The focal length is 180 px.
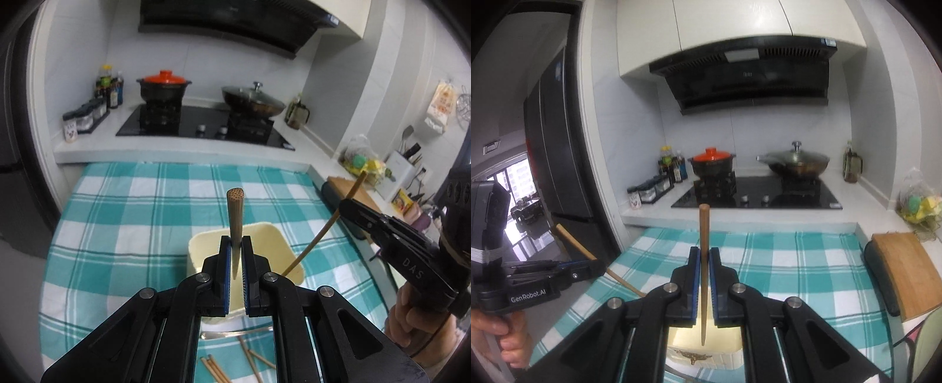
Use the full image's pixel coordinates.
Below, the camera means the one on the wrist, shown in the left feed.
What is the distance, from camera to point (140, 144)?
52.2 cm

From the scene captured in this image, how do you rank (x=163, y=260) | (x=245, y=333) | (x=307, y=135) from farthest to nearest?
(x=307, y=135) > (x=163, y=260) > (x=245, y=333)

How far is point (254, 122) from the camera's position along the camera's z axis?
797 mm

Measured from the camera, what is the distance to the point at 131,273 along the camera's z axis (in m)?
0.287

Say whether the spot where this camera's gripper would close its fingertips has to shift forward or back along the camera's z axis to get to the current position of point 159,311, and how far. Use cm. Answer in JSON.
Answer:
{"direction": "back", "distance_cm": 7.1}

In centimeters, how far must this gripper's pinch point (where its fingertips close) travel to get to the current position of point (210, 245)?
15.5

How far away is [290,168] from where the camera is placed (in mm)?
700

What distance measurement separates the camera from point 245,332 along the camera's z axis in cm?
25.9

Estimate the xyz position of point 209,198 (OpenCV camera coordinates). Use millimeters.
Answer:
(-66, 10, 495)

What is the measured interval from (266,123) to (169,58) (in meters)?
0.648

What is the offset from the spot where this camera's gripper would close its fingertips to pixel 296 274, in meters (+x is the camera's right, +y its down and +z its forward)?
(0.100, 0.090, 0.127)

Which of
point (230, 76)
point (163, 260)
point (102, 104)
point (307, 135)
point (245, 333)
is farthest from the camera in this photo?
point (307, 135)

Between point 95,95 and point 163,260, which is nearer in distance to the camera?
point 163,260

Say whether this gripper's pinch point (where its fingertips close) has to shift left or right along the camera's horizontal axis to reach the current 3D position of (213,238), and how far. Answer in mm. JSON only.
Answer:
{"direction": "left", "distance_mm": 32}

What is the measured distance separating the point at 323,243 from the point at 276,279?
0.468 metres

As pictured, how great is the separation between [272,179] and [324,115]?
1.923 feet

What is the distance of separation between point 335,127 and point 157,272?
3.215 ft

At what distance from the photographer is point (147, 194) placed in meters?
0.448

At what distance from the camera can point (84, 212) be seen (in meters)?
0.343

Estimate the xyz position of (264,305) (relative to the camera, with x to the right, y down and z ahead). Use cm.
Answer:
(1.3, 4.6, 6.6)

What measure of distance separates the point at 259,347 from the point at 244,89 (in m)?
0.909

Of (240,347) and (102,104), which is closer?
(240,347)

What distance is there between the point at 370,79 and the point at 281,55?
0.538 metres

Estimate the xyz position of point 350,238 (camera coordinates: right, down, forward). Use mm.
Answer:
(396, 148, 511)

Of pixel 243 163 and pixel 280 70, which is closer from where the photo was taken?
pixel 243 163

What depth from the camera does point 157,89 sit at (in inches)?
22.69

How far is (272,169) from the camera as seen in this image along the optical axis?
2.233ft
